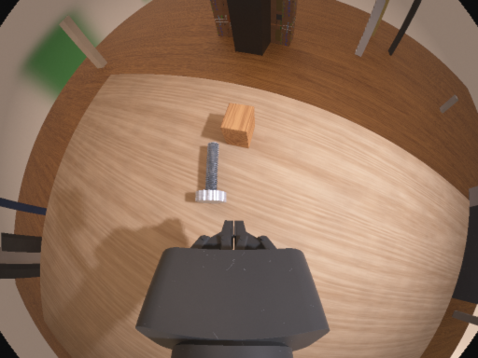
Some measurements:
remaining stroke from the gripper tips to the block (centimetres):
14.2
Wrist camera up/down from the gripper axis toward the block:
up
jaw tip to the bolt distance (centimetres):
13.0
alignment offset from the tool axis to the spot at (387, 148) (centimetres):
right by 32.4 and up by 4.6
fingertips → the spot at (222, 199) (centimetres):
10.5
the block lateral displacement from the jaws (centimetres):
right by 0.5
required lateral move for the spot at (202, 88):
left
